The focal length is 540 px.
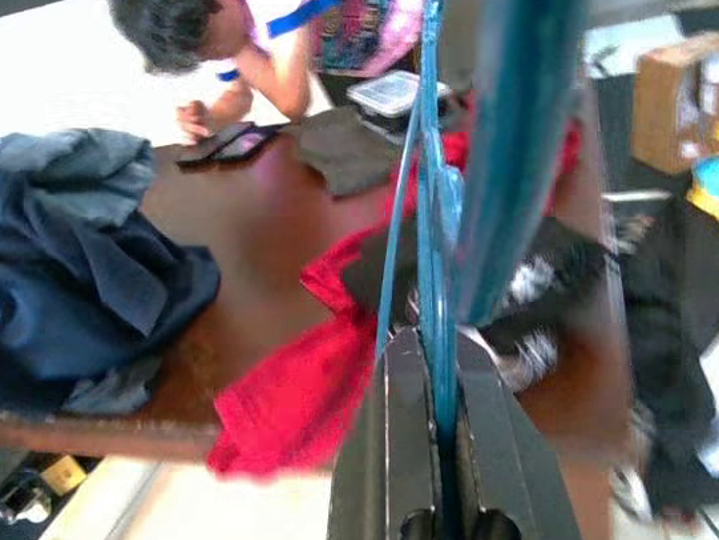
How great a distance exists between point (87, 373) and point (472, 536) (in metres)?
0.396

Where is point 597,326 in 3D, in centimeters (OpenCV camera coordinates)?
(15.0, 3.6, 33.5)

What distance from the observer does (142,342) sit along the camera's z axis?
43.1cm

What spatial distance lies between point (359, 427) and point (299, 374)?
0.276 metres

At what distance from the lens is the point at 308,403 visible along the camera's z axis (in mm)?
326

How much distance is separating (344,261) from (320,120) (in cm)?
44.8

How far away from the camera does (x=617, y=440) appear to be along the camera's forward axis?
0.917ft

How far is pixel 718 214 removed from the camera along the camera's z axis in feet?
1.562

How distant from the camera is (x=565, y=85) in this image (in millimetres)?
59

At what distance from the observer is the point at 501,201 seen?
0.203 ft

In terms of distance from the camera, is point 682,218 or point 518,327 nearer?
point 518,327

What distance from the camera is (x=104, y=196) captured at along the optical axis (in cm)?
48.3

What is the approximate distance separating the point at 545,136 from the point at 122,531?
1.447m

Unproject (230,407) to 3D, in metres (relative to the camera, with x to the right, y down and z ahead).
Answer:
(-0.080, 0.086, 0.340)

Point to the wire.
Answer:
(440, 295)

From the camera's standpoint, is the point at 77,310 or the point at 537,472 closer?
the point at 537,472

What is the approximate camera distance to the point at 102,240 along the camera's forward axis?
416mm
